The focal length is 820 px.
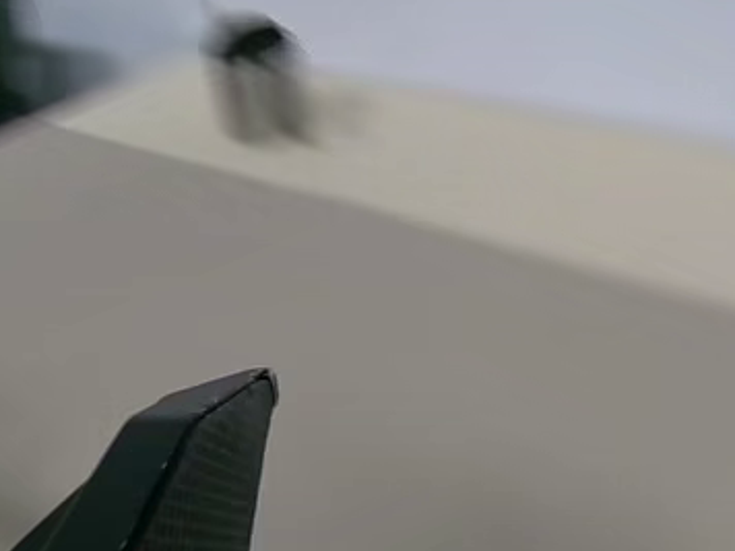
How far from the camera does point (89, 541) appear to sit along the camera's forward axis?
0.07 meters

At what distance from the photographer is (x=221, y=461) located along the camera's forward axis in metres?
0.09

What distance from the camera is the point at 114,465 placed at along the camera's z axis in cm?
7.4

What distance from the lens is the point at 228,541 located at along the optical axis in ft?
0.29

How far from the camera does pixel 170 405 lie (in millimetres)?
86

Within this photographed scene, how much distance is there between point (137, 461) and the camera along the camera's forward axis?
0.07 m
